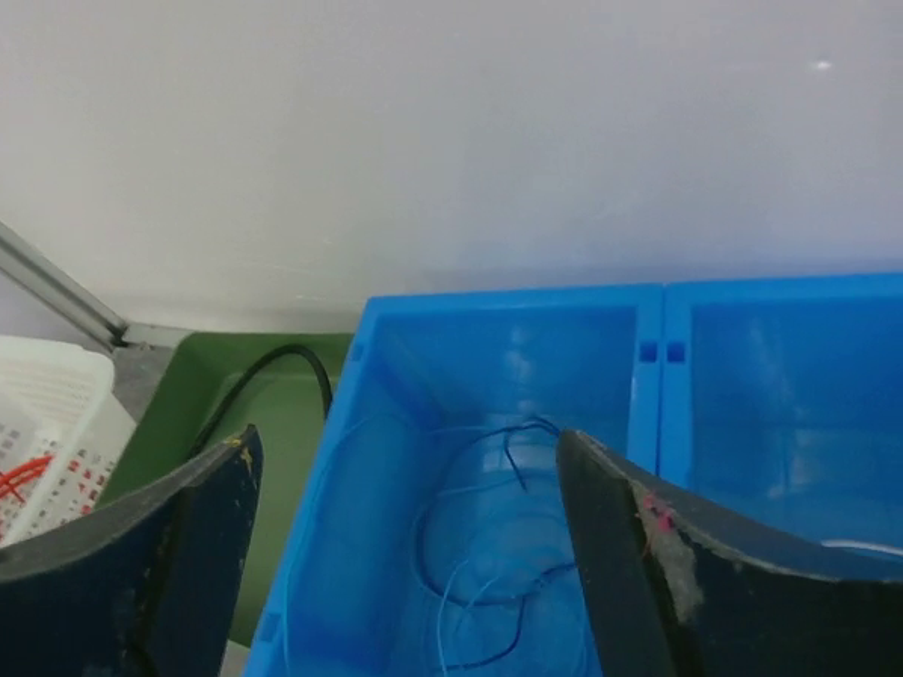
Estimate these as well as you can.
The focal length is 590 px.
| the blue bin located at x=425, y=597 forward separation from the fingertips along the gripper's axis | 3 cm |
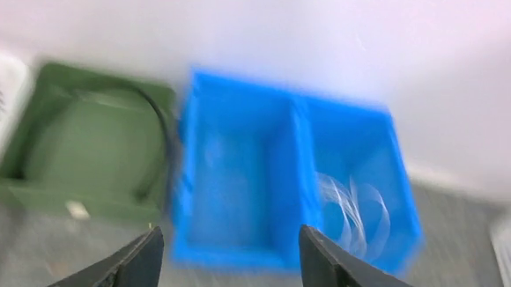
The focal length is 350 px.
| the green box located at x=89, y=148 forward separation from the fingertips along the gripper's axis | 27 cm |
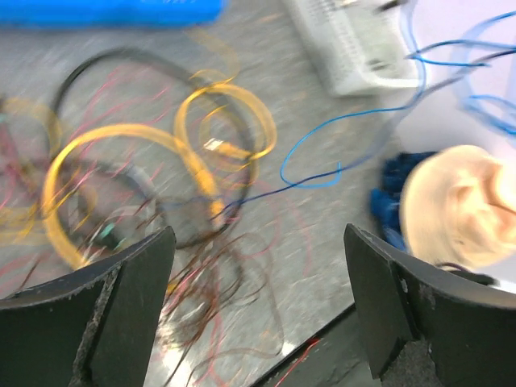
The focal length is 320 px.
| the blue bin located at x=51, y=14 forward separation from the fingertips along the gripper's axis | 29 cm |
